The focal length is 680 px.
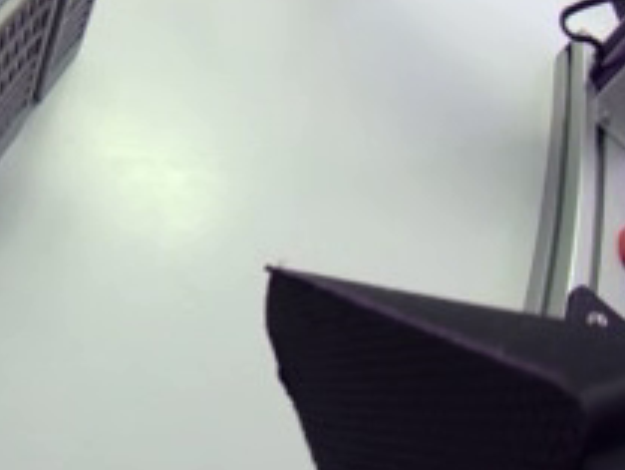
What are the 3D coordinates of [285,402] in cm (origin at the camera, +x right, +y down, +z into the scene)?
(-0.9, 7.4, 29.6)

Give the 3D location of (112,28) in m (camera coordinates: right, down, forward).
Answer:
(-0.106, -0.112, 0.342)

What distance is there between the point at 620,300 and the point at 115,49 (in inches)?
13.00

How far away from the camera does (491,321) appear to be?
2.93 inches

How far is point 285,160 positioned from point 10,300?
163mm

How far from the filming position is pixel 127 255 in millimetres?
289

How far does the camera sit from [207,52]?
0.367 metres

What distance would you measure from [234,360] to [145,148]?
111mm

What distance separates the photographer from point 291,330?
10.4cm

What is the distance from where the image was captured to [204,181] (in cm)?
32.7

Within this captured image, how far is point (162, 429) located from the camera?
0.263 meters

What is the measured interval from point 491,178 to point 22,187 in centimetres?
29.4

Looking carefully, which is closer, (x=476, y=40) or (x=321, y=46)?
(x=321, y=46)

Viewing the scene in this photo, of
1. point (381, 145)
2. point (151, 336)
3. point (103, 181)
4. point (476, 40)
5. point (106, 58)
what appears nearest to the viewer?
point (151, 336)

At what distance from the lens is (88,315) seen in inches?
10.53

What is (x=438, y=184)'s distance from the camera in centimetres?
40.7

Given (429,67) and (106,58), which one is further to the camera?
(429,67)

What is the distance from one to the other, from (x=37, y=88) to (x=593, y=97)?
1.308ft

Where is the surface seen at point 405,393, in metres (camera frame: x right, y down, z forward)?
(0.011, 0.018, 0.077)

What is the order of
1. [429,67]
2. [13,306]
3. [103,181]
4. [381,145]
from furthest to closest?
[429,67] → [381,145] → [103,181] → [13,306]

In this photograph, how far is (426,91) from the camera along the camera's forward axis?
0.446 m

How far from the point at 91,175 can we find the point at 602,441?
0.278m

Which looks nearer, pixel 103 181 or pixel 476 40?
pixel 103 181
